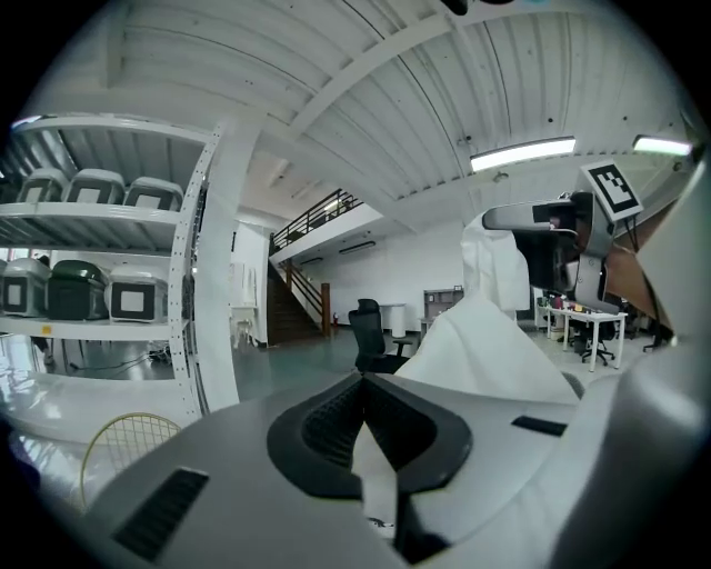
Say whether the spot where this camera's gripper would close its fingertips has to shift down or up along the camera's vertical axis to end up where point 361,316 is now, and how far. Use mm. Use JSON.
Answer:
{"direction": "down", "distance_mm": 227}

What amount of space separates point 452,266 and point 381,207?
1961 millimetres

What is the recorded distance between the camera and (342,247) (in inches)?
194.21

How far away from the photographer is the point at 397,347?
3079 millimetres

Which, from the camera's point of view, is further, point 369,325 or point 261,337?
point 261,337

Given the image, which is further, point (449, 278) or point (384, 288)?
point (384, 288)

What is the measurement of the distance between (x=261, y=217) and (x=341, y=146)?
7154mm

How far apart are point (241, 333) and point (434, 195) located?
177.70 inches

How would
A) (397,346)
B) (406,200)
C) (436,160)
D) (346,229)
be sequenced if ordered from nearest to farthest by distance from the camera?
(436,160) < (406,200) < (397,346) < (346,229)

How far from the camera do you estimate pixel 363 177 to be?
213.2 centimetres

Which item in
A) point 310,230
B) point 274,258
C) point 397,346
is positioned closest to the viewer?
point 397,346

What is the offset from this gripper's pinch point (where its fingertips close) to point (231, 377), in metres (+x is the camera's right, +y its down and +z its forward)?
(-0.848, 0.513, 0.768)

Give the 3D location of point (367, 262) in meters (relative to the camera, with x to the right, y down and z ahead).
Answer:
(0.218, -0.810, 4.770)

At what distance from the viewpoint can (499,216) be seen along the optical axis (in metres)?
0.145

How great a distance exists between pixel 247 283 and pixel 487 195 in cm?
515.4

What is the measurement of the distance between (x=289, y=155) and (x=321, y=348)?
2.865 meters

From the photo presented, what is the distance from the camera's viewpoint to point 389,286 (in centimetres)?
426.7

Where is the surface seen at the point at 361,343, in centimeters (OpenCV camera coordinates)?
(2.1, 56.0, 173.5)

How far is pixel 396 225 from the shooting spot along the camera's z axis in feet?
12.369

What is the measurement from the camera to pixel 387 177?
2179mm

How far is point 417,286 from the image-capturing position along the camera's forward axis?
12.486 feet

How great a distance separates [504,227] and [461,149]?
2.391 m

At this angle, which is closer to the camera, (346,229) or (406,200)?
(406,200)

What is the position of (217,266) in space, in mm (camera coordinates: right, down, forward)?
(-907, -160, 881)

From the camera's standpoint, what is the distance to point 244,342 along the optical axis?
2993mm

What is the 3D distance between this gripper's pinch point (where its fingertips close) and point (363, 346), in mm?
1725

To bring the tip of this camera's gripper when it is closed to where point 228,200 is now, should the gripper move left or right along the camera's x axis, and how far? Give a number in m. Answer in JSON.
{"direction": "left", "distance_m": 0.928}
